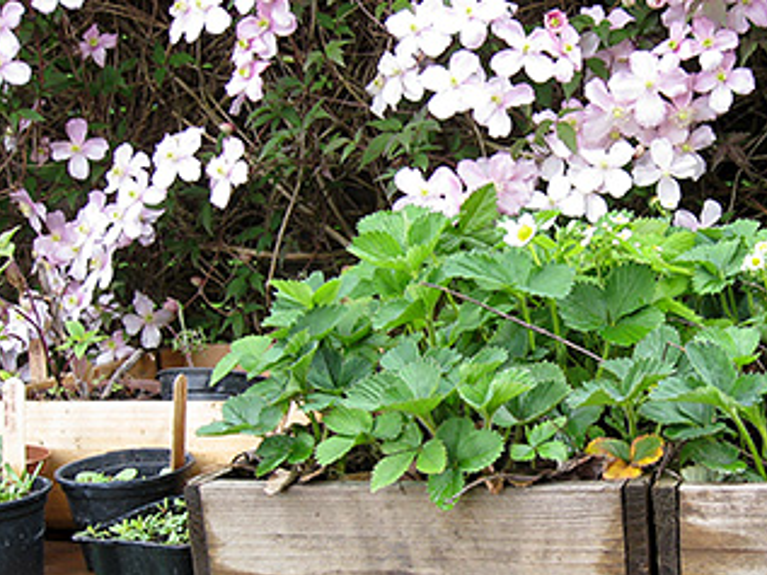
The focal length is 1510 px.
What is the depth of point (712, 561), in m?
1.088
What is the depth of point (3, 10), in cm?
175.2
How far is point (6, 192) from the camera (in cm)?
189.4
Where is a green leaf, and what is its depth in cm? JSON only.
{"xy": [615, 305], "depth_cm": 117.7}
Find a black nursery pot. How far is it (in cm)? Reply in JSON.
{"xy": [119, 491], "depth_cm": 137.5}
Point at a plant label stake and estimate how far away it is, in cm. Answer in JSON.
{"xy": [180, 424], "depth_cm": 139.9}
